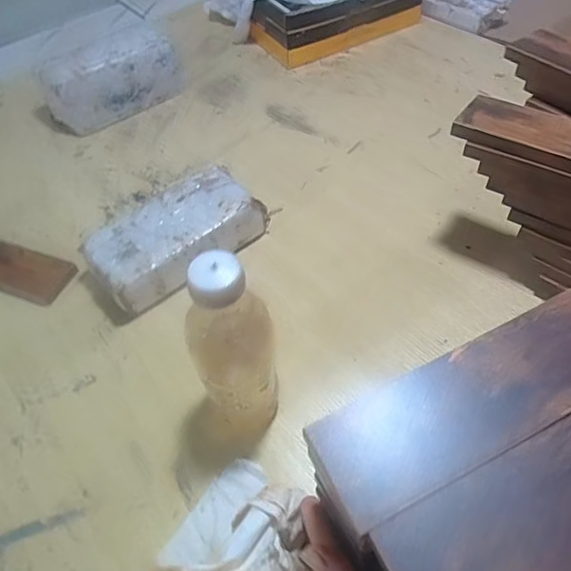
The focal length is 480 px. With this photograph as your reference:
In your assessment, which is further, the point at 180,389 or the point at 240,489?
the point at 180,389

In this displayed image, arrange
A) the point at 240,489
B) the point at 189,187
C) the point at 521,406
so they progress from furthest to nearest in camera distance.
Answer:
1. the point at 189,187
2. the point at 240,489
3. the point at 521,406

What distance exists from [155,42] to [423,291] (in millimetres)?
605

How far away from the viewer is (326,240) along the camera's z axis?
0.62 metres

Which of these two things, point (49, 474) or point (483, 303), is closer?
point (49, 474)

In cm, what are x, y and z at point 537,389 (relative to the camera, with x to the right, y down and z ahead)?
(14.0, 5.7, 26.4)

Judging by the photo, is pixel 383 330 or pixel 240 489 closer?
pixel 240 489

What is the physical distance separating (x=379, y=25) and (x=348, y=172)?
0.41m

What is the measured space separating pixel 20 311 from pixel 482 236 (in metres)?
0.58

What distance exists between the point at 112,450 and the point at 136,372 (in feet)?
0.28

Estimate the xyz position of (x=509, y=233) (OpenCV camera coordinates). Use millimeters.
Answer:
(280, -65, 596)

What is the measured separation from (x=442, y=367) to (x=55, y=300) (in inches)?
19.25

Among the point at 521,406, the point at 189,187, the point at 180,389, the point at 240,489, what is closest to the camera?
the point at 521,406

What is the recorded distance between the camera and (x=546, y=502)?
0.23 metres

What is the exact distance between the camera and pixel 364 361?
0.51m

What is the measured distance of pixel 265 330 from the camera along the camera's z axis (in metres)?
0.40

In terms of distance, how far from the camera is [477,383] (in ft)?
0.88

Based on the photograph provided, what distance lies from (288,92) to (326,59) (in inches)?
5.32

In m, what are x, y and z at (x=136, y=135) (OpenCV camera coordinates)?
(-0.257, -0.259, 0.820)

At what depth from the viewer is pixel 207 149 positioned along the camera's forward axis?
76.2 centimetres

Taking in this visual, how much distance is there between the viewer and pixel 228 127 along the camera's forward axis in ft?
2.58

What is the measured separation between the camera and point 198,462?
1.483 ft

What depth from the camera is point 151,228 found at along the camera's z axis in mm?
568
